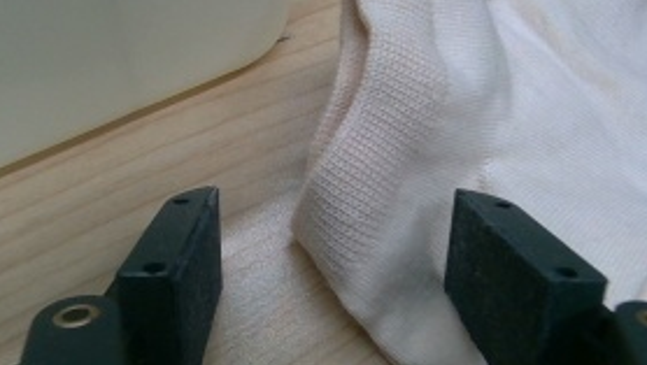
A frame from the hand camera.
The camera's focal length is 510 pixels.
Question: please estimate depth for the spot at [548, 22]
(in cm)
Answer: 14.7 centimetres

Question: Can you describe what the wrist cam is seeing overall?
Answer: A piece of white knit fabric lies bunched up on the right, with a folded edge between two black gripper fingers. Part of a pale, smooth object with a rounded corner shows at the top left. Everything rests on a light wood-grain surface.

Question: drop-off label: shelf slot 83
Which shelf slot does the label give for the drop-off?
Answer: The label gives shelf slot 83.

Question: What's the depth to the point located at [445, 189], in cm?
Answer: 10.1 centimetres

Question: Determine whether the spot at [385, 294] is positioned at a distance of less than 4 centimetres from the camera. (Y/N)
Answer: N

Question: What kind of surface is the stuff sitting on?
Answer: It's a light-coloured surface with a wood grain.

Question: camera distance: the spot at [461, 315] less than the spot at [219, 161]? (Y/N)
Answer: Y

